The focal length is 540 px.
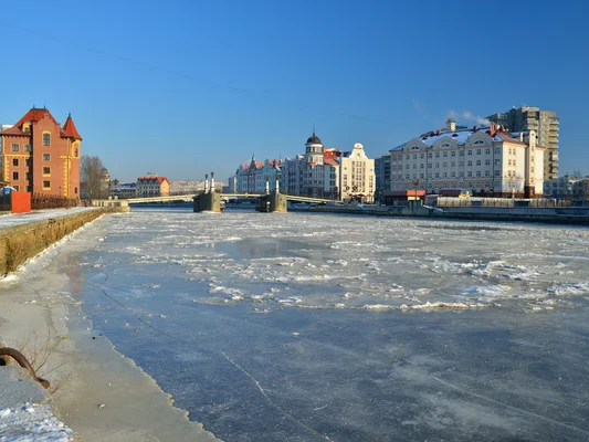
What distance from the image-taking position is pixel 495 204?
68.4m

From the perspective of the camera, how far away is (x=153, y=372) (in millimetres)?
5173

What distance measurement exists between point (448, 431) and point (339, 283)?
23.2 ft

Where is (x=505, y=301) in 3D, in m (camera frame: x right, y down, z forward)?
(3.55, 1.35, 9.10)

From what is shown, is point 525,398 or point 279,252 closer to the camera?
point 525,398

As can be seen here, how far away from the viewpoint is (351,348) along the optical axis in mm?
6112

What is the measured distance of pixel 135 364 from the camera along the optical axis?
17.8 ft

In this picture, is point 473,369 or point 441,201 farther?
point 441,201

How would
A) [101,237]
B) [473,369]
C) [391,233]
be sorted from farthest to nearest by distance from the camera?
[391,233] > [101,237] > [473,369]

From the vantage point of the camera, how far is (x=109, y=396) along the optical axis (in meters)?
4.49

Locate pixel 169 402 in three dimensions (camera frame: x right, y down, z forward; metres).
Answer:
(-1.01, 1.47, 4.38)

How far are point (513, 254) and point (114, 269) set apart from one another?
40.6 ft

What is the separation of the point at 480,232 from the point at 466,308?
85.0 feet

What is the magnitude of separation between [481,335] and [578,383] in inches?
72.4

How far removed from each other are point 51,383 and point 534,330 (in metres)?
5.68

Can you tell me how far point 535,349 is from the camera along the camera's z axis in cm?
610

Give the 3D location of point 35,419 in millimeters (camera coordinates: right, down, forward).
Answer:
(-1368, 1050, 2869)

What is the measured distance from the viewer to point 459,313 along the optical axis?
8083mm

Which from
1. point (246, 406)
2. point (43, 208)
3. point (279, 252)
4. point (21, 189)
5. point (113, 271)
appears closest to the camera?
point (246, 406)

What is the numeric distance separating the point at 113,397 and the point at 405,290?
668 centimetres

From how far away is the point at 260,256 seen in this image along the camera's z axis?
54.6 ft

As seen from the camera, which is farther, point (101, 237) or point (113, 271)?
point (101, 237)

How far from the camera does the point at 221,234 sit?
28.8 m
